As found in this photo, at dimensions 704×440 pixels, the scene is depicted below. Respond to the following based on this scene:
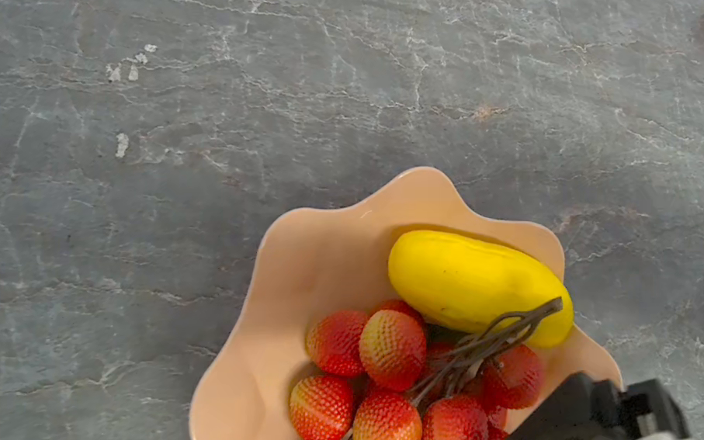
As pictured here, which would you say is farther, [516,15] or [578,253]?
[516,15]

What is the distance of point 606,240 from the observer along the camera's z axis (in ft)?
1.44

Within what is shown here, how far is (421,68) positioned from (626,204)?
224 millimetres

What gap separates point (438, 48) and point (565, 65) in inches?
5.44

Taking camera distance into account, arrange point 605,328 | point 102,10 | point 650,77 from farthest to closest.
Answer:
point 650,77 → point 605,328 → point 102,10

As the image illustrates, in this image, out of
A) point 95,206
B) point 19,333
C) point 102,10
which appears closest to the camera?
point 19,333

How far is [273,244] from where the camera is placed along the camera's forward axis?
293 millimetres

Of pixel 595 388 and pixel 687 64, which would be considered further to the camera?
pixel 687 64

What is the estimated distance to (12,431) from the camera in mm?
296

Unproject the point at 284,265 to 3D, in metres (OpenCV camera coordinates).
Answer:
(-0.035, 0.024, 0.305)

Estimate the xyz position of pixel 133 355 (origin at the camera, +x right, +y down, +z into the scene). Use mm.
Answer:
(-121, 72, 320)

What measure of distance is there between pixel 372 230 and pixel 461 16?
237mm

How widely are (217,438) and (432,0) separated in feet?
1.20

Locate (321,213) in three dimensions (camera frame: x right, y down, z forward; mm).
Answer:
(-15, -4, 309)

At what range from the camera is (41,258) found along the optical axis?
32.2 centimetres

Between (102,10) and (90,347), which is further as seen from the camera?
(102,10)

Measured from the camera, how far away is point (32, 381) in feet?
1.00

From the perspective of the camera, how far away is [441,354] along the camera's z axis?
11.41 inches

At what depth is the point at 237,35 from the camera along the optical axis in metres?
0.40

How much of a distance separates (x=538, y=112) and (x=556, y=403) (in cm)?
29.8

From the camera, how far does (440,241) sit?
31.4cm

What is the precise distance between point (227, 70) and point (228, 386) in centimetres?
20.9

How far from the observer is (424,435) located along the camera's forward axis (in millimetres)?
281
